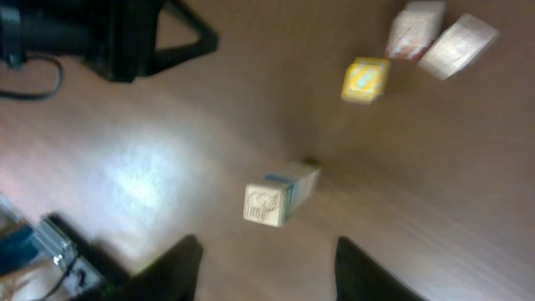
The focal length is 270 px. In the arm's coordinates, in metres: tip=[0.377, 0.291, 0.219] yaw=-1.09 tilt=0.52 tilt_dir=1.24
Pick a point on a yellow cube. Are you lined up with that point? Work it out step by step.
Yellow cube: pixel (364, 82)
Where the gripper would land: (338, 170)
Gap right in the image: about 0.026 m
Gap up in the image: about 0.089 m
Image right, in the arm's axes = (cos(yaw), sin(yaw)) = (cos(-1.09), sin(-1.09)) = (0.462, -0.887)
Image up, in the arm's axes = (-sin(yaw), cos(yaw)) = (0.887, 0.462)
Move = gap right * image right + gap up * image up = 0.026 * (0.462, -0.887) + 0.089 * (0.887, 0.462) = (0.091, 0.018) m
Goal = tip + move = (0.377, 0.291) + (0.091, 0.018) = (0.468, 0.309) m
Distance to move = sqrt(0.091^2 + 0.018^2) = 0.093 m
Lined up (within 0.02 m)? 0.093 >= 0.02, so no
